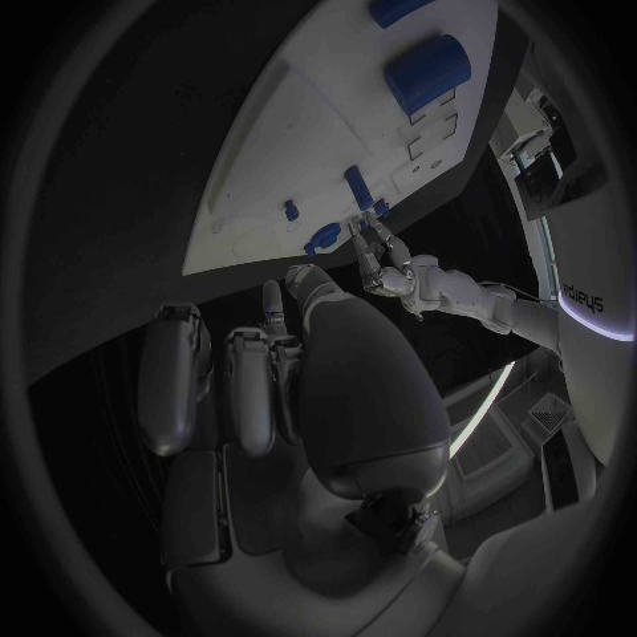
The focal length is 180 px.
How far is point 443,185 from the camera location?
365 mm

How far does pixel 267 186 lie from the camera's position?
130 millimetres

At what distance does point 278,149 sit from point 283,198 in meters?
0.054

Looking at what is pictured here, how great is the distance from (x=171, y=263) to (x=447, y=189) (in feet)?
2.264

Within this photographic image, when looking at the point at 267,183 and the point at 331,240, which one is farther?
the point at 331,240

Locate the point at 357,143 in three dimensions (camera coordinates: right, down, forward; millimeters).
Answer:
(39, -127, 130)

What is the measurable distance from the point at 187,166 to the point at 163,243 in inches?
3.05

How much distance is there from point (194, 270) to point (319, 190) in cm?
17.2

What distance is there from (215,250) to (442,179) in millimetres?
504

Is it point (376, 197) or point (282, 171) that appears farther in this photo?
point (376, 197)

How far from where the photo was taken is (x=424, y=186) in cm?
32.2

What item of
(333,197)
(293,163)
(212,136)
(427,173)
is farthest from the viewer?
(427,173)

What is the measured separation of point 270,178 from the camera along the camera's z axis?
0.404 feet

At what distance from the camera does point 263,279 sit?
392 millimetres

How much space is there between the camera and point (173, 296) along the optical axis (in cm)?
22.0

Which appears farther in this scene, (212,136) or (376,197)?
(376,197)

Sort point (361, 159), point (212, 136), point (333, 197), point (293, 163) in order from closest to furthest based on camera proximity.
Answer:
point (212, 136)
point (293, 163)
point (361, 159)
point (333, 197)

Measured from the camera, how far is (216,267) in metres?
0.224

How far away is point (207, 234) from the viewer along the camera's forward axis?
0.515 feet

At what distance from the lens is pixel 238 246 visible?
0.211m

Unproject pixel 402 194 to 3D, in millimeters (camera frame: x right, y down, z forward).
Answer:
(181, -203, 307)

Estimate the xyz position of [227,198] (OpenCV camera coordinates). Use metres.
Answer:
(-0.066, -0.073, 0.116)

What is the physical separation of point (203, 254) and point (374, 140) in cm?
21.6
